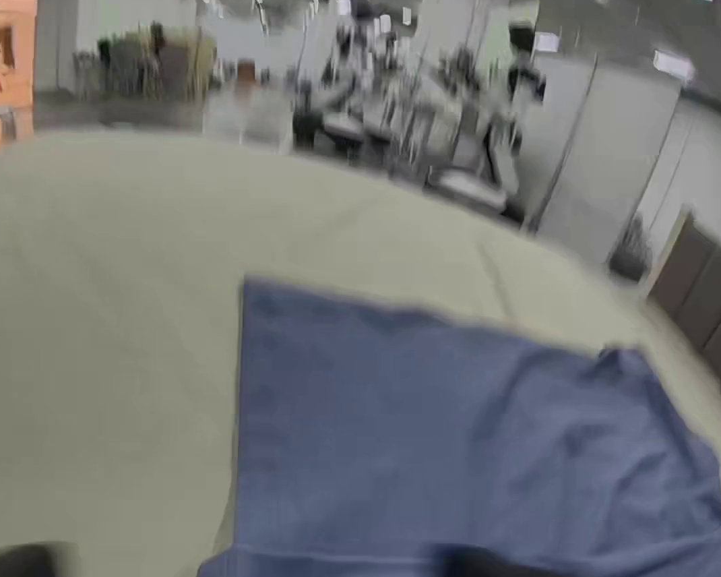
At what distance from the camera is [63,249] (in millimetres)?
266

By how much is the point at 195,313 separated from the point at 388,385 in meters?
0.14

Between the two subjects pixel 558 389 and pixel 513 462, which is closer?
pixel 513 462

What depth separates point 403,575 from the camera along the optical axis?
139 millimetres

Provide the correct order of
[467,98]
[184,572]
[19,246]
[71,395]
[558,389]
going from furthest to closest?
[467,98]
[558,389]
[19,246]
[71,395]
[184,572]

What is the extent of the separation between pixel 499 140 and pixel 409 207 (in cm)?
218.1

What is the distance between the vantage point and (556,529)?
19.5 cm

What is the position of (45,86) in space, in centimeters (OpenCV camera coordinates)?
(-507.7, -407.0, 470.7)

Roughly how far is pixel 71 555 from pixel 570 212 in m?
3.82

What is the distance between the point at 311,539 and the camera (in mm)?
139

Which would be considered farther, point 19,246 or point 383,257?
point 383,257

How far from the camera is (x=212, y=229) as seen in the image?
15.03 inches

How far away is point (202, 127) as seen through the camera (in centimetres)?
395.4

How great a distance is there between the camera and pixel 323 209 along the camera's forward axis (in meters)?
0.55

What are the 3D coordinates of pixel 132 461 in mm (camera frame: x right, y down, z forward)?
(-102, 77, 139)

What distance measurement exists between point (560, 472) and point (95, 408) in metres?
0.31

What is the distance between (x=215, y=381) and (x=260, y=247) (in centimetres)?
19.8

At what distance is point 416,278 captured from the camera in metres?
0.45

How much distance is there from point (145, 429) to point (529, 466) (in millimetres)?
244

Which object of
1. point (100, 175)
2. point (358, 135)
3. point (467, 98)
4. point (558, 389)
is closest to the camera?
point (558, 389)

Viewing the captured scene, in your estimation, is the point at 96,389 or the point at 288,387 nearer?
the point at 96,389

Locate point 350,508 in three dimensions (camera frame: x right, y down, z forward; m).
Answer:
(0.000, 0.101, 0.160)

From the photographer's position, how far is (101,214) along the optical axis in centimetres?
34.3
